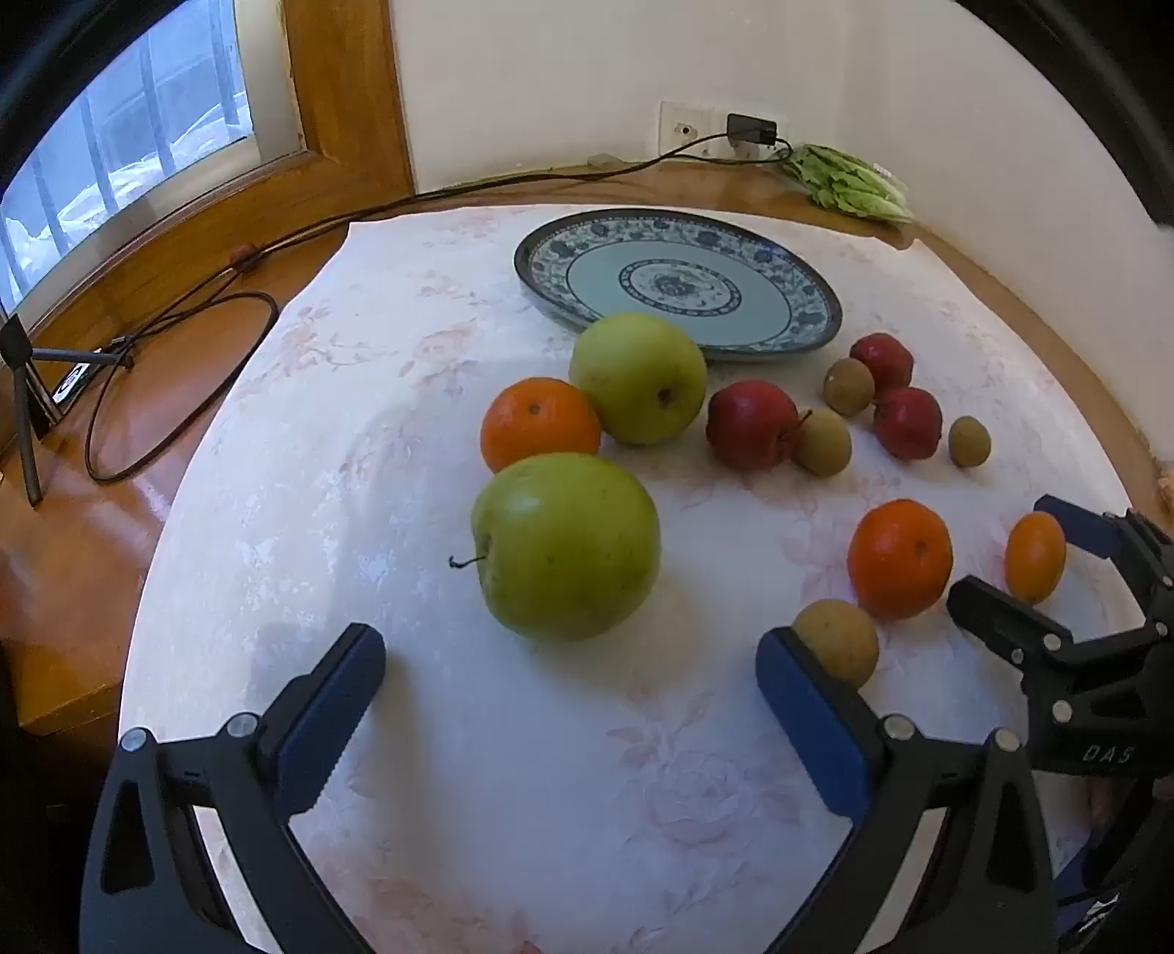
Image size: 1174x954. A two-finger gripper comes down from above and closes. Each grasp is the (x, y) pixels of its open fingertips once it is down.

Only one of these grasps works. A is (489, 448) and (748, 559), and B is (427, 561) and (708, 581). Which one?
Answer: B

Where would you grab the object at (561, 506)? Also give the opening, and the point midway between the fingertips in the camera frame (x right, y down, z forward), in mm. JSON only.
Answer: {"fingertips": [[442, 574], [691, 570]], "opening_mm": 65, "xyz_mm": [-1, 18, 114]}

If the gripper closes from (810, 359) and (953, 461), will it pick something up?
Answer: No

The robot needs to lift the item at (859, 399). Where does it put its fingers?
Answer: [[860, 432], [945, 442]]

